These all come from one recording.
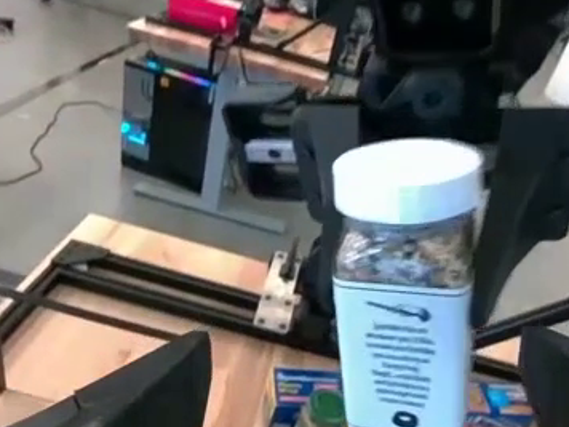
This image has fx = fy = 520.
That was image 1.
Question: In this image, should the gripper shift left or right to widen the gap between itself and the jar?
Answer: left

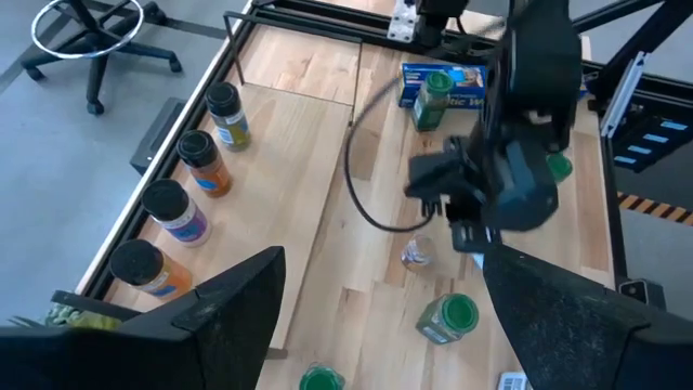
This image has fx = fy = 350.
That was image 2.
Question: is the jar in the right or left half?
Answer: left

